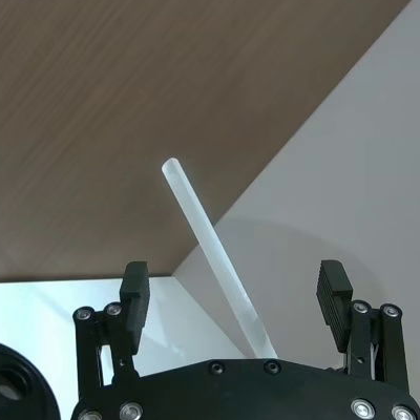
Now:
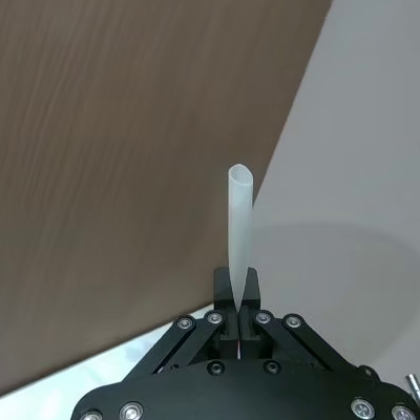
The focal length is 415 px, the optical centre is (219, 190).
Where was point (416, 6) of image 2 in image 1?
out of view
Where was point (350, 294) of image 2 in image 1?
[306, 308]
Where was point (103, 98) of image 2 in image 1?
[178, 14]
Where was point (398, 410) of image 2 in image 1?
on the gripper
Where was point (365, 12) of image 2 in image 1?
[413, 51]
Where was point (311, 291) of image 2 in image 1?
[269, 294]
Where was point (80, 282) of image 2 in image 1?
[71, 197]
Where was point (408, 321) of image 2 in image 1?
hidden
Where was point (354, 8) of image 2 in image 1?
[403, 44]
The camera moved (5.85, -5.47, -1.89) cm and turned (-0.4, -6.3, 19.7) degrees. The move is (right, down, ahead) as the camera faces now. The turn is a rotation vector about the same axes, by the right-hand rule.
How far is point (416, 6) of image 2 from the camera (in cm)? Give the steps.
In image 1: out of view, so can't triangulate
Depth: about 61.7 cm
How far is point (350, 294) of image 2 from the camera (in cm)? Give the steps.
In image 1: (306, 308)
Lens distortion: small
Without the rotation = (306, 308) rotated by (0.4, 6.3, -19.7) degrees = (390, 264)
Shift in x = 390 - 350 = 40 px
Pixels from centre = 390 - 219 = 171 px
Depth = (focal length * move right - pixels from centre * move ahead) / shift = (415 * 5.85 - 171 * (-1.89)) / 40 = (2427.75 - (-323.19)) / 40 = 2750.94 / 40 = 68.8 cm
